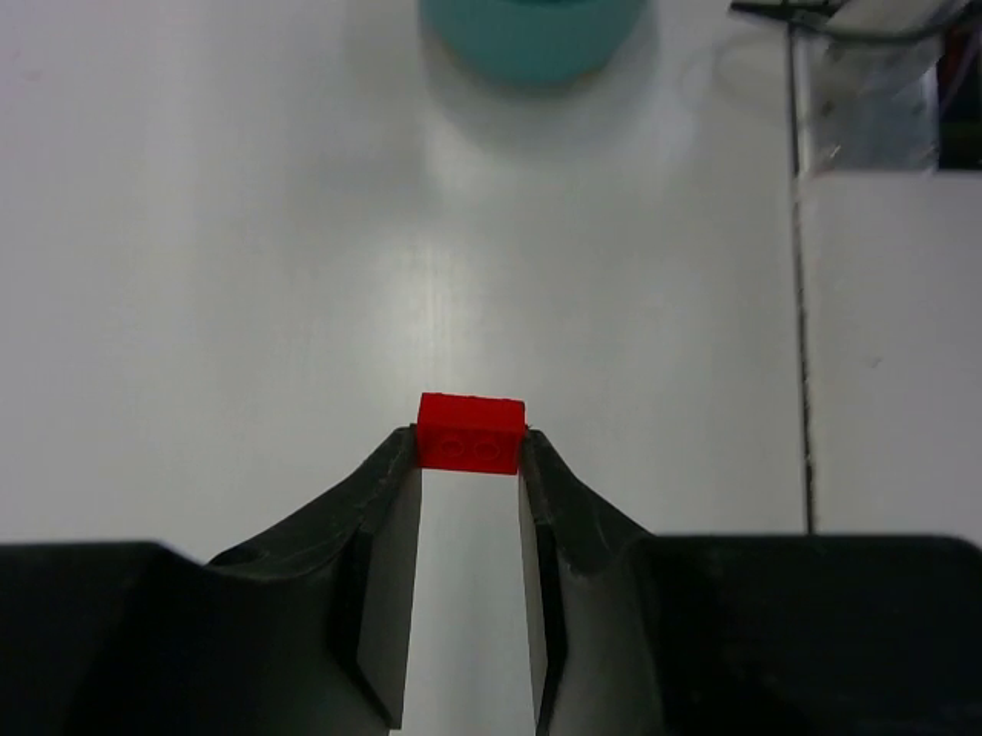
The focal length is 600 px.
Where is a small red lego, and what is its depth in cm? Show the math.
Pixel: (473, 431)
Opposite edges: (418, 429), (522, 438)
Size in pixels = sqrt((522 - 418)^2 + (438 - 429)^2) = 104 px
Physical size: about 2.3 cm
Distance = focal length * physical size / size in pixels = 600 * 2.3 / 104 = 13.3 cm
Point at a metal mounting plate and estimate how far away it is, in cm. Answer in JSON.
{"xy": [881, 92], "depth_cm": 37.4}
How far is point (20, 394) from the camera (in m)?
0.354
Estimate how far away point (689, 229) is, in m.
0.379
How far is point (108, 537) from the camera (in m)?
0.350
